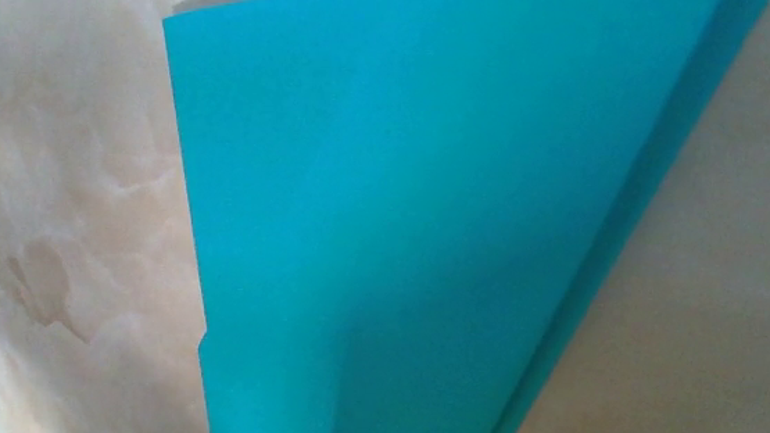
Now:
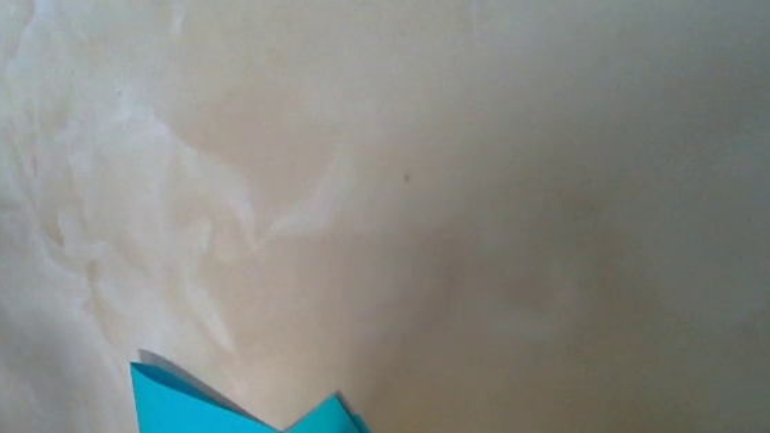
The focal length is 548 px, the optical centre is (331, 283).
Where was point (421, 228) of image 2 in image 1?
out of view
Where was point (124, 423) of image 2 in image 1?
[167, 123]
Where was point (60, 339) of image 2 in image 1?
[61, 24]
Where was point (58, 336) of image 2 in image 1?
[59, 21]
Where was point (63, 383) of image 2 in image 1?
[64, 108]
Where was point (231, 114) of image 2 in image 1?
out of view
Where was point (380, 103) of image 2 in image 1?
out of view
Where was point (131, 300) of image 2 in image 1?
out of view
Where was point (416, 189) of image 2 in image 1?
out of view
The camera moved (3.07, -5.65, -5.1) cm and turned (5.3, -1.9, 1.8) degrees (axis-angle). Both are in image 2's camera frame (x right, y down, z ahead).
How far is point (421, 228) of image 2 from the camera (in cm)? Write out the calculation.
In image 1: out of view, so can't triangulate
Depth ~ 7.1 cm
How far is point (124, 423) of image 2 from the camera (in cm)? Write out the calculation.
In image 1: (167, 123)
Lens distortion: small
Corrected for the turn = (167, 123) rotated by (-5.3, 1.9, -1.8) degrees = (186, 183)
Shift in y = 183 - 423 = -240 px
Pixels from centre = 183 - 283 = -100 px
Depth = (focal length * move down - pixels from centre * move ahead) / shift = (548 * (-5.65) - (-100) * (-5.1)) / (-240) = (-3096.2 - 510) / (-240) = -3606.2 / (-240) = 15.0 cm
